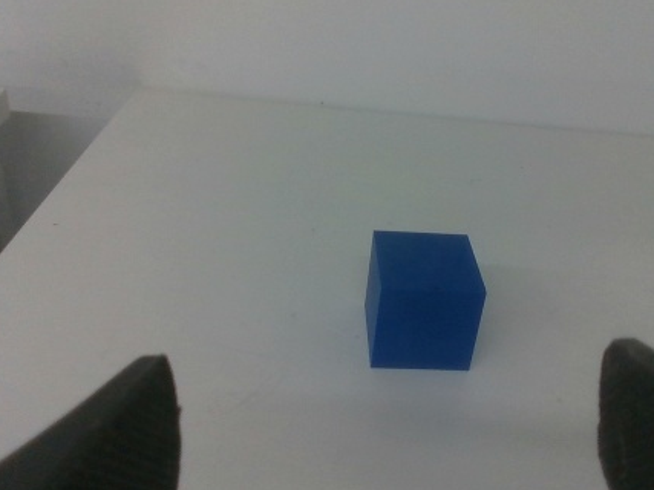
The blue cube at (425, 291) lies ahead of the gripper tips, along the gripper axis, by 0.181 meters.
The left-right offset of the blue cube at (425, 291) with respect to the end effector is 0.020 meters to the right.
